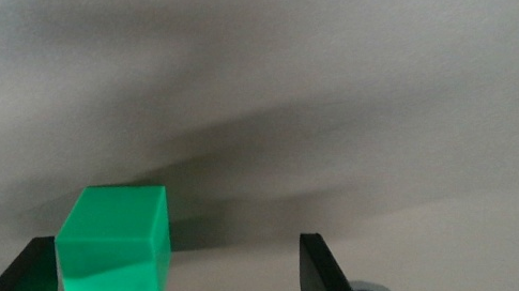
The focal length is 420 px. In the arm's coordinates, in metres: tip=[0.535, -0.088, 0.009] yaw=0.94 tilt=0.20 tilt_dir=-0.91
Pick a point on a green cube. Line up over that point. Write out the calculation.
Green cube: at (113, 236)
Spot straight below the gripper: (182, 218)
Error right in the image ≈ -0.020 m
Error up in the image ≈ 0.017 m (as if seen from straight overhead; perspective puts the point's pixel below the landing spot)
Image right, in the arm's axes = (cos(yaw), sin(yaw)) = (cos(0.94), sin(0.94)) = (0.590, 0.808)
Image up, in the arm's axes = (-sin(yaw), cos(yaw)) = (-0.808, 0.590)
Move = error right × image right + error up × image up = -0.020 × (0.590, 0.808) + 0.017 × (-0.808, 0.590) = (-0.026, -0.006) m
Target = tip + move = (0.535, -0.088) + (-0.026, -0.006) = (0.509, -0.094) m
Length of the move = √((-0.026)² + (-0.006)²) = 0.027 m
Lined up before the move (within 0.02 m)? 0.027 ≥ 0.02, so no
